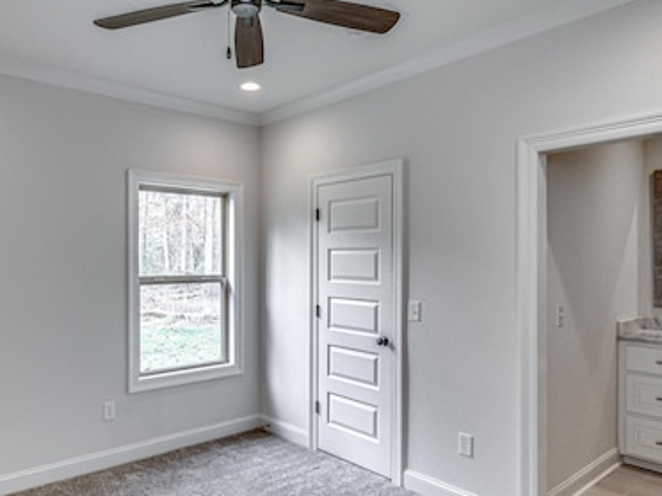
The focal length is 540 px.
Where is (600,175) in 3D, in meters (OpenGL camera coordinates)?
(1.72, 0.47, -3.74)

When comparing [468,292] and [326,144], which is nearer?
[468,292]

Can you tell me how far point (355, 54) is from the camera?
3228 millimetres

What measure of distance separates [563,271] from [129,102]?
302 cm

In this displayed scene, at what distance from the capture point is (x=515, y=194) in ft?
9.63

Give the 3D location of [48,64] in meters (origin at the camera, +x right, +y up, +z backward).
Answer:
(-1.75, 1.14, -3.20)

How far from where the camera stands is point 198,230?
417cm

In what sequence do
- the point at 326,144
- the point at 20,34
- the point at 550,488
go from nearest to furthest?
the point at 20,34
the point at 550,488
the point at 326,144

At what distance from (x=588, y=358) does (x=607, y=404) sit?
1.56ft

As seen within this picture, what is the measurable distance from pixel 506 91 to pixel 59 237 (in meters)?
2.77

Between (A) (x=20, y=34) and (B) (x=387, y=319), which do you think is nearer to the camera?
(A) (x=20, y=34)

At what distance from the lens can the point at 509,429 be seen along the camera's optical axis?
293 cm

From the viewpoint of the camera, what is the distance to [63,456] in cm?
328

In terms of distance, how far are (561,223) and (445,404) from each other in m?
1.26

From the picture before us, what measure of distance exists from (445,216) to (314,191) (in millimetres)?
1136

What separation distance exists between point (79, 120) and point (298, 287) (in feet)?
6.40

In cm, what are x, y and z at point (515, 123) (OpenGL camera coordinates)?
(94, 64, -295)

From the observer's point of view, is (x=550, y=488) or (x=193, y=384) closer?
(x=550, y=488)

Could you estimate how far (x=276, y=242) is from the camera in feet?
14.3

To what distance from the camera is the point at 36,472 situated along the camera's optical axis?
315 centimetres

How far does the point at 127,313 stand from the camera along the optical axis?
11.9 ft

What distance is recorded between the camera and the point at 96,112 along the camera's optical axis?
3499 millimetres

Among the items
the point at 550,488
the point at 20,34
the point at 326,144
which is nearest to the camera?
the point at 20,34
